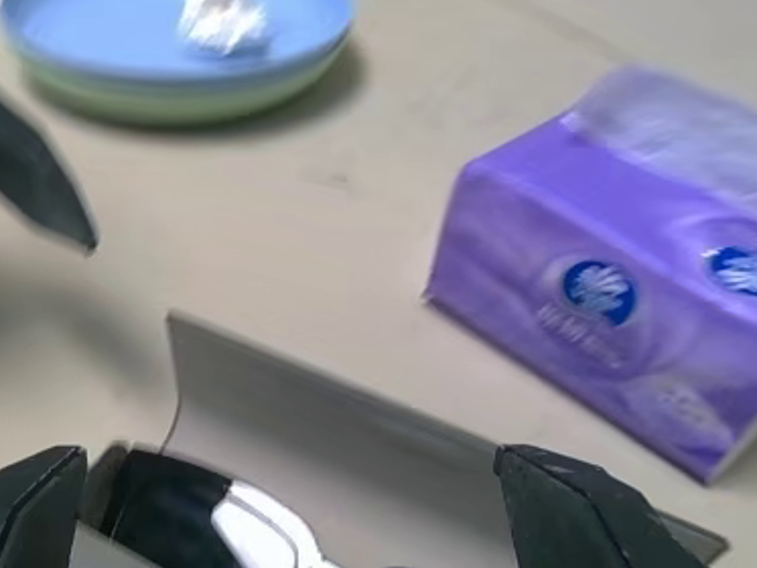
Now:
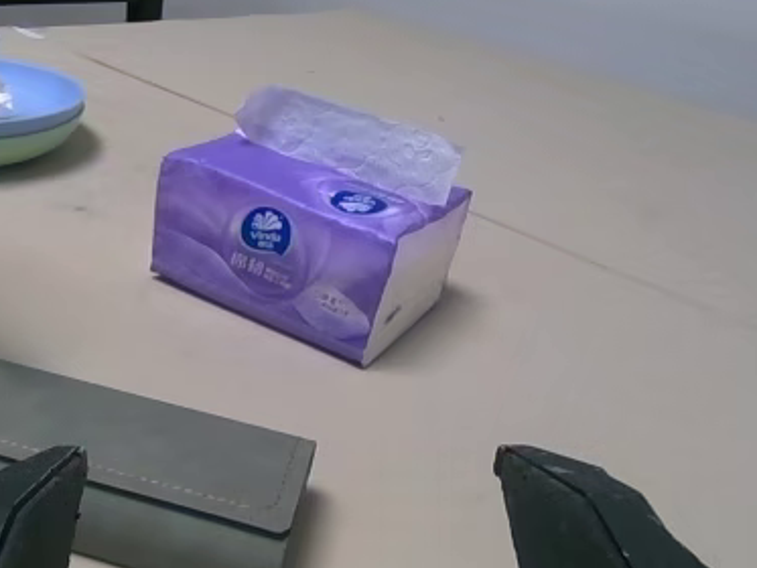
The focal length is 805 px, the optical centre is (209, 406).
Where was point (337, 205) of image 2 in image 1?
[720, 275]
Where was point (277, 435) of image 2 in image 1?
out of view
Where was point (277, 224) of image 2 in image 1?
[618, 285]
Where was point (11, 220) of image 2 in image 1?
[255, 198]
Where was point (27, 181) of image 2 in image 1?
[276, 132]
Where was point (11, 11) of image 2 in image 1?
out of view
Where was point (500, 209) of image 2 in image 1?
out of view
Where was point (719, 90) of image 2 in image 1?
out of view
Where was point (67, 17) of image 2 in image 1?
out of view
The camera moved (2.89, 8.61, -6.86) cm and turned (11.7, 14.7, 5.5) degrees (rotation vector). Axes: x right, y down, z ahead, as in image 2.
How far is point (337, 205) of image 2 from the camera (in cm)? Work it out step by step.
Same point in image 1: (720, 275)
Lens distortion: small
Corrected for the turn = (720, 275) rotated by (-11.7, -14.7, -5.5) degrees = (455, 413)
Parallax in y = 413 − 205 = 208 px
Pixels from centre = 413 − 406 = 7 px
Depth = (focal length × move down − pixels from centre × move ahead) ÷ parallax = (805 × 8.61 − 7 × (-6.86)) ÷ 208 = (6931.05 − (-48.02)) ÷ 208 = 6979.07 ÷ 208 = 33.6 cm
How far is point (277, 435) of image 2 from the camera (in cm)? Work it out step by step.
Same point in image 1: out of view, so can't triangulate
Estimated depth ≈ 26.1 cm
